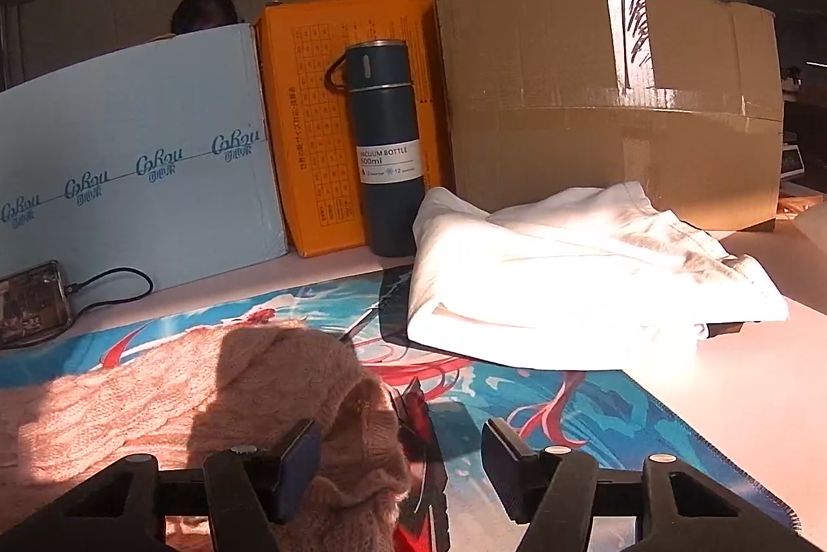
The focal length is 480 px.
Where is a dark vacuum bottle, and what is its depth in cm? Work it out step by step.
Position in the image: (384, 148)
Edges: (357, 153), (419, 144)
Size in pixels = sqrt((419 - 357)^2 + (153 - 144)^2) = 63 px
True size ≈ 6.3 cm
Distance = focal length * true size / size in pixels = 480 * 6.3 / 63 = 48.0 cm
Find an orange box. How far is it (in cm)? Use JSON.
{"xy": [315, 122], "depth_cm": 47.7}
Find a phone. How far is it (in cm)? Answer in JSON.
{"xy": [11, 306], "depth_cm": 40.2}
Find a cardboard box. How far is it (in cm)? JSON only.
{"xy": [605, 102], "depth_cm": 43.9}
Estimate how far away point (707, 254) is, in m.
0.283
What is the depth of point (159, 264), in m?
0.482
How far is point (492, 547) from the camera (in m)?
0.167
